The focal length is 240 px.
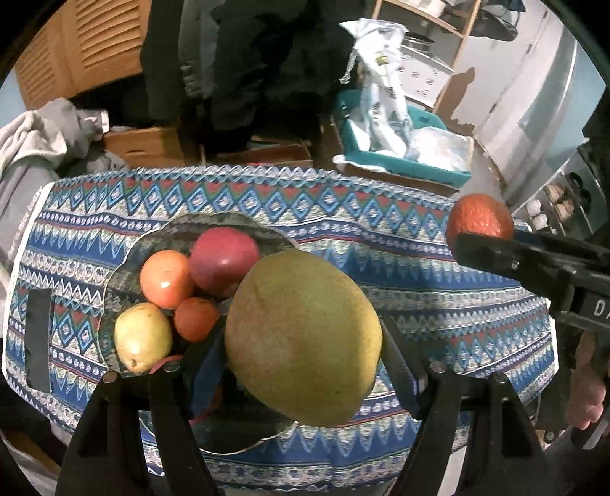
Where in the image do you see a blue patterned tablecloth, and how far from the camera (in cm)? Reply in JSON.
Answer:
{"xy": [381, 221], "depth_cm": 31.1}

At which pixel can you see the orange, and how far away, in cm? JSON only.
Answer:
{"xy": [479, 218], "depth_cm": 10.0}

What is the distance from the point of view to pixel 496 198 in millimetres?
1091

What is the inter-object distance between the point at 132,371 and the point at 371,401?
0.771 feet

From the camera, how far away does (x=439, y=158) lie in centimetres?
47.6

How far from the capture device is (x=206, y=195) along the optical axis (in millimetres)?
290

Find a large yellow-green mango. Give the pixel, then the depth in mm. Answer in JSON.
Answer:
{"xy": [303, 336], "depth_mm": 79}

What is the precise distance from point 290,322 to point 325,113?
0.575m

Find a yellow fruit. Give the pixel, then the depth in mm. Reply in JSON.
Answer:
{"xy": [143, 336], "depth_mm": 161}

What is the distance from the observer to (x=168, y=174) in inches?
11.15

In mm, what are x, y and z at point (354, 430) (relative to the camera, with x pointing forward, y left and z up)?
(181, -50, -170)

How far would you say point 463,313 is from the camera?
292mm

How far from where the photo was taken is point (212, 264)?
0.202 m

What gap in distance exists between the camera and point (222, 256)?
205 mm

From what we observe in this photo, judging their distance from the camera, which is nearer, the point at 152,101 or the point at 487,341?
the point at 487,341

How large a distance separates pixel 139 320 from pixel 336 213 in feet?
0.818

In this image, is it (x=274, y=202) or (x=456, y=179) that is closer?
(x=274, y=202)

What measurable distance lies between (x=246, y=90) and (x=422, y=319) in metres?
0.504

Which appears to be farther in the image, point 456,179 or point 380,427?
point 456,179

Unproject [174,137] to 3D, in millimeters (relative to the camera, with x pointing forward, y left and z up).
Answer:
(568, 397, 368)

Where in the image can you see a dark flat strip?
[38,340]

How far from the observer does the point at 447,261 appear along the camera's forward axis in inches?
12.71

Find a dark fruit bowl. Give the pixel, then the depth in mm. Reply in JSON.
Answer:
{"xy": [160, 237], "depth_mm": 265}
